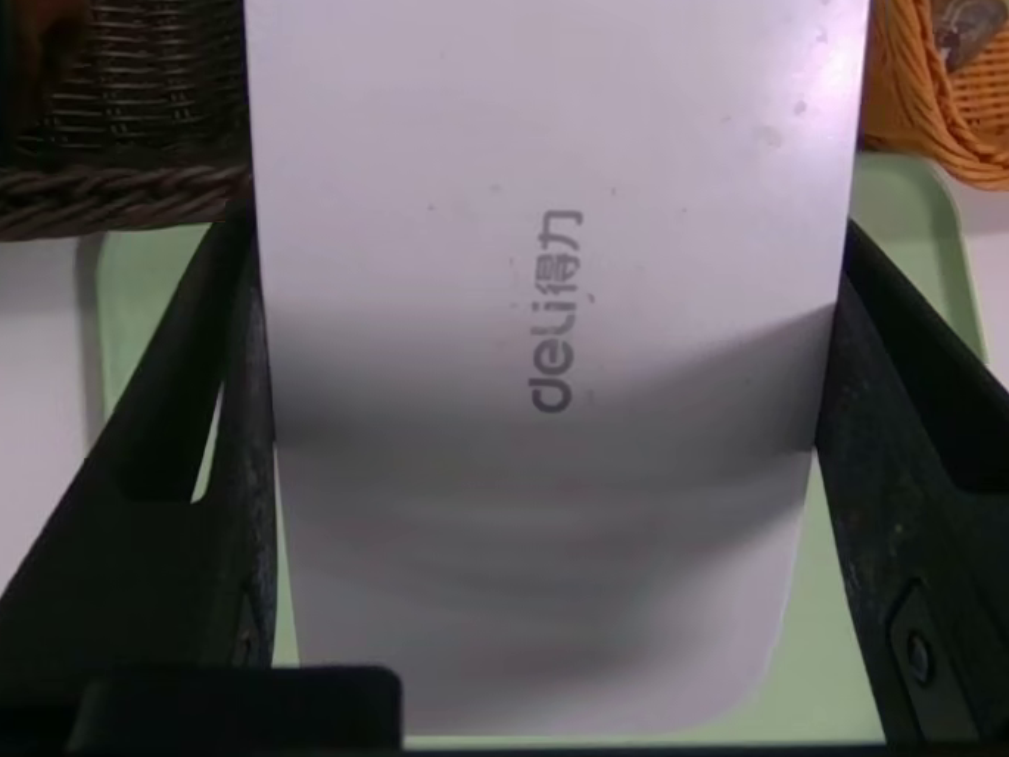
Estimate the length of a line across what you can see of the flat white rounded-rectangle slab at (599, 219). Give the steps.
Physical size ≈ 6.5 cm
Edge pixels: (255, 219), (846, 219)
Size in pixels = 846 − 255 = 591 px
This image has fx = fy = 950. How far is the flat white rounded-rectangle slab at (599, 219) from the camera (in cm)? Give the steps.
Depth = focal length × physical size ÷ size in pixels = 950 × 6.5 ÷ 591 = 10.4 cm
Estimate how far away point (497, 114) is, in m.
0.099
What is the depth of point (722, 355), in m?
0.110
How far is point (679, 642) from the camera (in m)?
0.124
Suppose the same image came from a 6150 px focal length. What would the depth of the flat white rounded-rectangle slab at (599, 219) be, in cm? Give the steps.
Depth = focal length × physical size ÷ size in pixels = 6150 × 6.5 ÷ 591 = 67.6 cm
